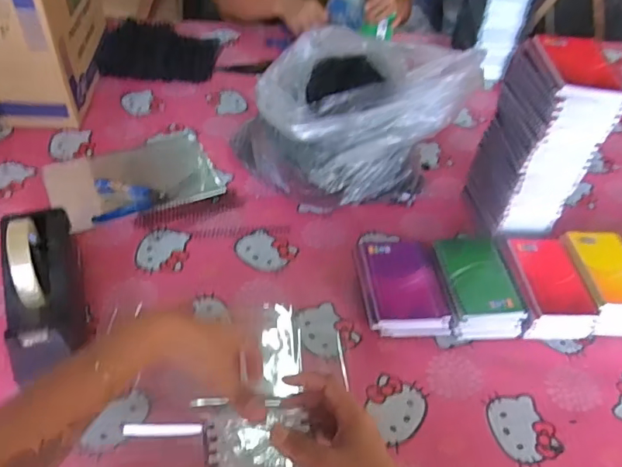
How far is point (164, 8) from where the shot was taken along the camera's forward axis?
2355 mm

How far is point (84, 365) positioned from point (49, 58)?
65.5 centimetres

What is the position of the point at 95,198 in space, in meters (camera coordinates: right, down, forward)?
(-0.339, -0.056, 0.823)

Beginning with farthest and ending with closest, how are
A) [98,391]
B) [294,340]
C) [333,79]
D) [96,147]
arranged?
[96,147]
[333,79]
[294,340]
[98,391]

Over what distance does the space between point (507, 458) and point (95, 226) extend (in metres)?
0.634

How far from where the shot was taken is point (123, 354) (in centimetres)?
40.5

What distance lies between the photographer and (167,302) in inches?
27.19

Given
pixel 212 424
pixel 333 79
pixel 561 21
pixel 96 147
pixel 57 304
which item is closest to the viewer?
pixel 212 424

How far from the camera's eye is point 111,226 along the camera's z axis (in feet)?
2.587

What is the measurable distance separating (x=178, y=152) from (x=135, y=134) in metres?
0.098

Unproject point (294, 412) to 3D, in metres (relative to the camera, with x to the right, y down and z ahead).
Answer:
(-0.015, 0.162, 0.474)

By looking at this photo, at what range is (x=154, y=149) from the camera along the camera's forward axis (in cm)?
93.2

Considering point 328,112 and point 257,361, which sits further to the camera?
point 328,112

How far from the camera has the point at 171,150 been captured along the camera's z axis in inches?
36.67

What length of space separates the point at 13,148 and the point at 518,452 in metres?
0.902

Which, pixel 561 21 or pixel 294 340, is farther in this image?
pixel 561 21

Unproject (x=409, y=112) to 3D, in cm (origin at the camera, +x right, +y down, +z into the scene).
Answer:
(14.2, -17.5, 75.5)

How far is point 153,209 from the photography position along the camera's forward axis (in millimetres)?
822

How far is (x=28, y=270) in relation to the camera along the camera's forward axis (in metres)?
0.582

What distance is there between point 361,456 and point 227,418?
0.122 m

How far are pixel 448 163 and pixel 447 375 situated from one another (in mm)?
442

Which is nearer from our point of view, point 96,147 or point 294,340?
point 294,340

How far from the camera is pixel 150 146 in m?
0.938
